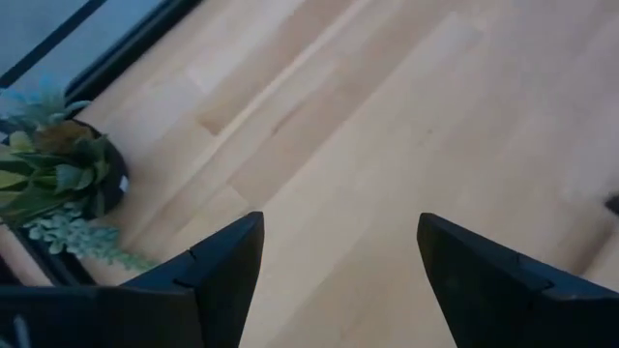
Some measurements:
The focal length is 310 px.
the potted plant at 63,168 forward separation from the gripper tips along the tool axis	12.8 cm
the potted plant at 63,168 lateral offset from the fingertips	20.2 cm to the left
